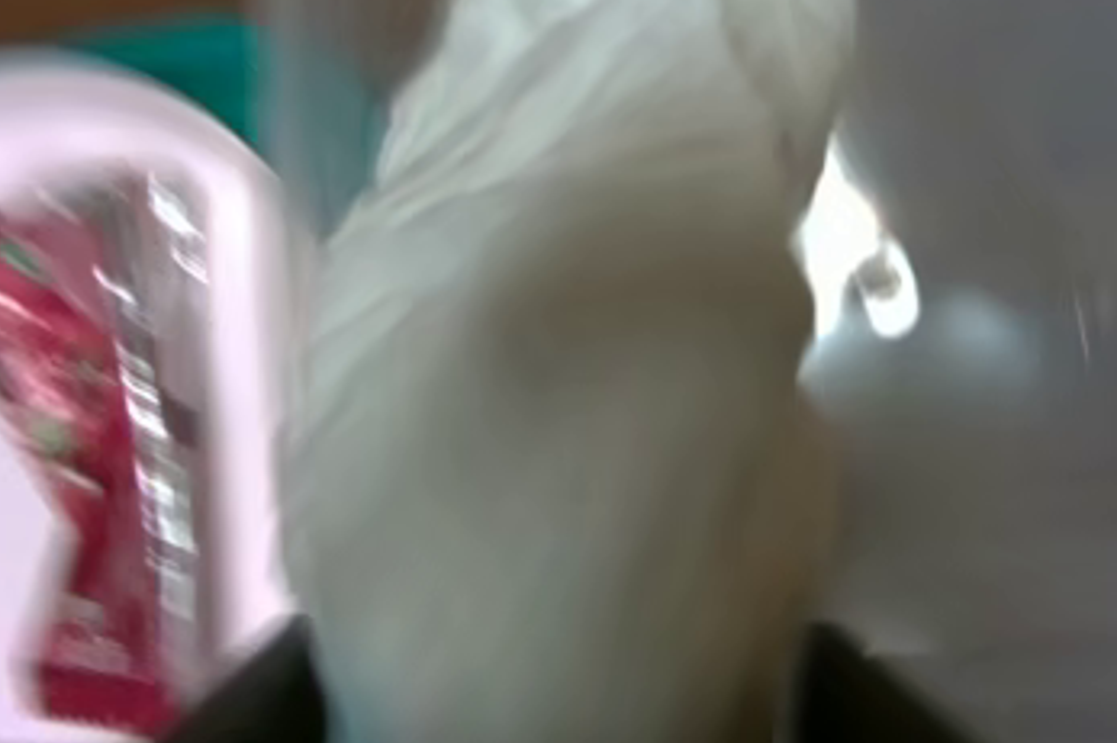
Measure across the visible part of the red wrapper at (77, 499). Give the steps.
Actual size ≈ 12.9 cm
Edge pixels: (77, 188), (77, 718)
Size in pixels = 718 - 188 = 530 px
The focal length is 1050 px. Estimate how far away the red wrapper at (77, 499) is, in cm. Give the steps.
Depth = focal length * actual size / size in pixels = 1050 * 12.9 / 530 = 25.6 cm
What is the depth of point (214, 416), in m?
0.26
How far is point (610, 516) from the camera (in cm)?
9.0
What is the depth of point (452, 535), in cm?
8.9
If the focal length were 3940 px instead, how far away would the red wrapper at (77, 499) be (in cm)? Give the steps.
Depth = focal length * actual size / size in pixels = 3940 * 12.9 / 530 = 95.9 cm
